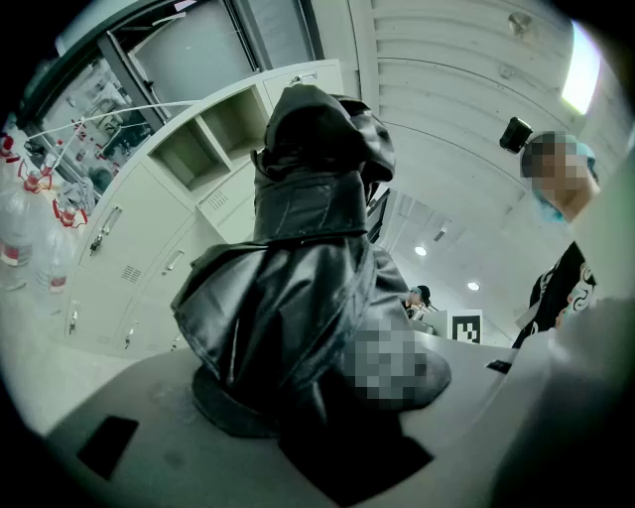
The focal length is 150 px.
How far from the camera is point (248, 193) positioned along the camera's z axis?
0.467 m

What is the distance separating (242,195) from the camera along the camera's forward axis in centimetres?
46.5

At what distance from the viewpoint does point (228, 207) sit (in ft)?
1.476
